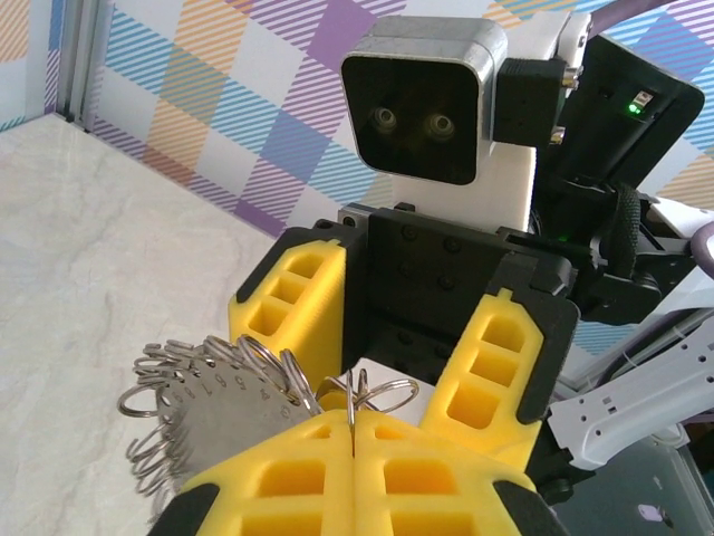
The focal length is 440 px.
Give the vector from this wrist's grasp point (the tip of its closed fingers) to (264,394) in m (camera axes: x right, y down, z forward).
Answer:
(-0.023, -0.002, 0.022)

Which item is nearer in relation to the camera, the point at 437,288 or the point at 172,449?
the point at 172,449

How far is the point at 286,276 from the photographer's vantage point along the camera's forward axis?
5.58 inches

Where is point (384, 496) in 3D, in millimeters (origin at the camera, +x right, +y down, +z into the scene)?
(5, 31, 60)

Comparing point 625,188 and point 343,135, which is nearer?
point 625,188

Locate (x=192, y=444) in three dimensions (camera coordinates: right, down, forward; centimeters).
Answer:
(-4.7, 5.2, 12.9)

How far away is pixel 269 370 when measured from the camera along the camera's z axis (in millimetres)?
114

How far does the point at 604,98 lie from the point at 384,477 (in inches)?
6.81

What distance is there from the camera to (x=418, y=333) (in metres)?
0.171

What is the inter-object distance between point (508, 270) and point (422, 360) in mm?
61

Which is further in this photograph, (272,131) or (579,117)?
(272,131)

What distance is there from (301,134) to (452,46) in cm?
58.7

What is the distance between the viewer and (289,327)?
0.424ft

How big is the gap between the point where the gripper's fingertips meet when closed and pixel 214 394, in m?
0.047

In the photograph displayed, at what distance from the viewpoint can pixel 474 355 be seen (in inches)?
4.43

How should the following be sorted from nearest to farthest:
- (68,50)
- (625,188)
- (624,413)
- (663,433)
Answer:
(625,188) → (624,413) → (68,50) → (663,433)

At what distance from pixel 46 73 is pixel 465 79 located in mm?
726

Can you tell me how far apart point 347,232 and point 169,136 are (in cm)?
66.0

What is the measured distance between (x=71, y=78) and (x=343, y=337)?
0.711 m

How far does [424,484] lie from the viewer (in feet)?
0.239

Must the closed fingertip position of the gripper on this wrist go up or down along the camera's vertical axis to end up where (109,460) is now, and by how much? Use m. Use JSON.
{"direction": "down", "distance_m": 0.131}

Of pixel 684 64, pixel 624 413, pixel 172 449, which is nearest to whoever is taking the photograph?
pixel 172 449

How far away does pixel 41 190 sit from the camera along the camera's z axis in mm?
537

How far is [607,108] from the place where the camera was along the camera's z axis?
0.566 feet

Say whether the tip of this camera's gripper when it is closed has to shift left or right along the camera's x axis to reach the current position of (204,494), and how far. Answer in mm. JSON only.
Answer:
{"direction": "left", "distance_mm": 21}

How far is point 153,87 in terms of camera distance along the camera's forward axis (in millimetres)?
668

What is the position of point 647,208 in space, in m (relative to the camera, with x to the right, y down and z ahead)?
(0.173, -0.036, 0.252)
